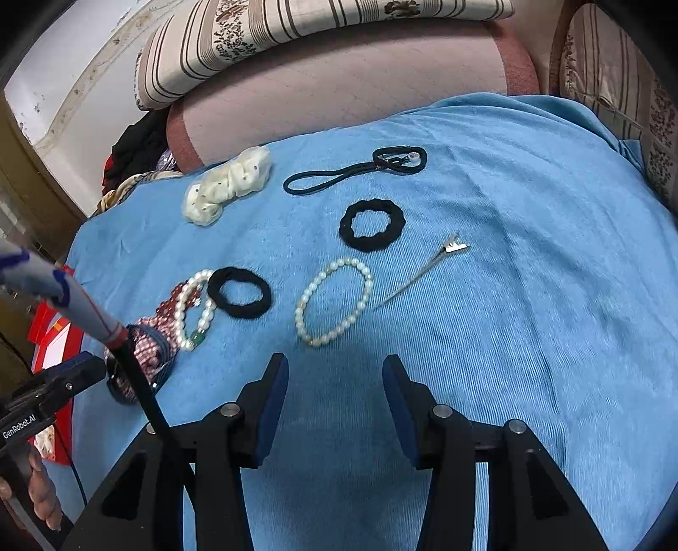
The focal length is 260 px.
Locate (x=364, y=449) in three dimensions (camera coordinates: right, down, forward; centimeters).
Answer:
(1.6, 8.4, 11.9)

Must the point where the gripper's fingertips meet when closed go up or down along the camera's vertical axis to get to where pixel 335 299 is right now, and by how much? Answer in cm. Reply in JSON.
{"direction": "up", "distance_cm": 3.2}

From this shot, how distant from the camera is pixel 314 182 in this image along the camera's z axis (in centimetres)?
25.8

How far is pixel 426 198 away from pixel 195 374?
23.5 cm

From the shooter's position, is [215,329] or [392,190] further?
[392,190]

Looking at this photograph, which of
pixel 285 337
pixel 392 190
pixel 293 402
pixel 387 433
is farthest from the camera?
pixel 392 190

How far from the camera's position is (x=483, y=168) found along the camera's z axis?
7.73 inches

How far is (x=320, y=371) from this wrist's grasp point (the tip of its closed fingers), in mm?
27

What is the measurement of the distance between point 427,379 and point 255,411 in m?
0.10

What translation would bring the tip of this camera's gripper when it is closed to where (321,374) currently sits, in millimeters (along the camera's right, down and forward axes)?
(-9, 13, 22)

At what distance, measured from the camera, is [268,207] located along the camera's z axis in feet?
0.83

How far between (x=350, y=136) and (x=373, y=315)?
0.914 ft

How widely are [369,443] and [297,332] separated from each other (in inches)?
3.37

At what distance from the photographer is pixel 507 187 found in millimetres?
173

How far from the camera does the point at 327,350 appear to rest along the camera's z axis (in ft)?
0.52

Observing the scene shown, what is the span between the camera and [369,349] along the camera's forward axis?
0.498 feet

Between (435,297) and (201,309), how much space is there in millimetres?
188

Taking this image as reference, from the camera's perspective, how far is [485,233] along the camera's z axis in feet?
0.53

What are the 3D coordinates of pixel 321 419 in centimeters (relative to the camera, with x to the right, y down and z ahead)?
(-0.7, 7.2, 13.5)

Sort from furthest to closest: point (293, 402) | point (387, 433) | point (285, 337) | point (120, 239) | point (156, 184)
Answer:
point (156, 184) → point (120, 239) → point (285, 337) → point (293, 402) → point (387, 433)

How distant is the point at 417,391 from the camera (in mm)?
90

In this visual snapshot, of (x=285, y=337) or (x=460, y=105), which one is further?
(x=460, y=105)

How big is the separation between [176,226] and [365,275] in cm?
28.9

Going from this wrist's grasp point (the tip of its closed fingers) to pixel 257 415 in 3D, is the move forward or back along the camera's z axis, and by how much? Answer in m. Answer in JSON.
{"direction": "back", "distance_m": 0.056}

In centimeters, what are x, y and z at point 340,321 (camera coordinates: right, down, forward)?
(0.3, 1.9, 16.8)

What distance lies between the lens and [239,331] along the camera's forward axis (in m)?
0.18

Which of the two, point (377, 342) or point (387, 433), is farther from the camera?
point (377, 342)
